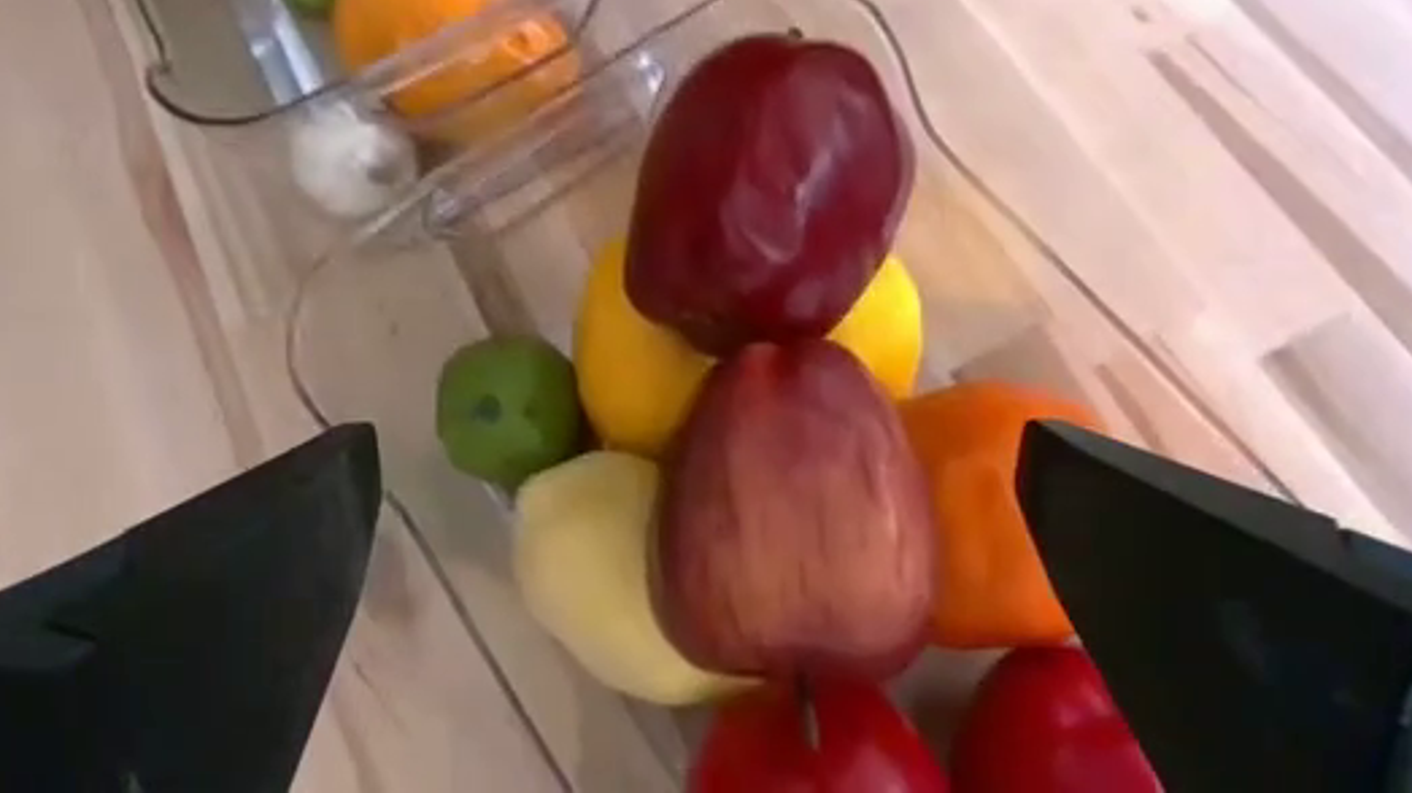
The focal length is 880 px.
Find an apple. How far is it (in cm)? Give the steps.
Position in the image: (792, 554)
Opposite edges: (795, 343), (795, 675)
Apparent span = 675 - 343 = 332 px
Actual span: about 6.9 cm
Depth = focal length * actual span / apparent span = 880 * 6.9 / 332 = 18.3 cm
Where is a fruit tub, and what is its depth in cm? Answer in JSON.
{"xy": [463, 268], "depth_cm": 32.5}
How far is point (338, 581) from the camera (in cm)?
9.4
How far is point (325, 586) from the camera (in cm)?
9.1
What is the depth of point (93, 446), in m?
0.312
